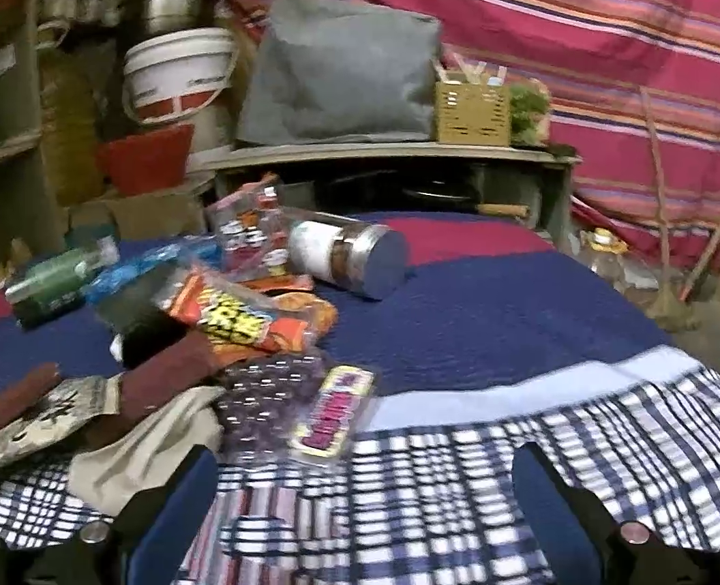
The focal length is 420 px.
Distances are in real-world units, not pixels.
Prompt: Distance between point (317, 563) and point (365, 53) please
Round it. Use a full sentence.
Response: The estimated distance from point (365, 53) to point (317, 563) is 90 centimeters.

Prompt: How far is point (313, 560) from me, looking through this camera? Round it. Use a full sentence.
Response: The distance from the camera to point (313, 560) is 14 centimeters.

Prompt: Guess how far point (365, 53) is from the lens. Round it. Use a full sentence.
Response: Point (365, 53) has a depth from the camera of 79 centimeters.

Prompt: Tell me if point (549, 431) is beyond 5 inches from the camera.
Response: Yes

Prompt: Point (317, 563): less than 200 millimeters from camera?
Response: Yes

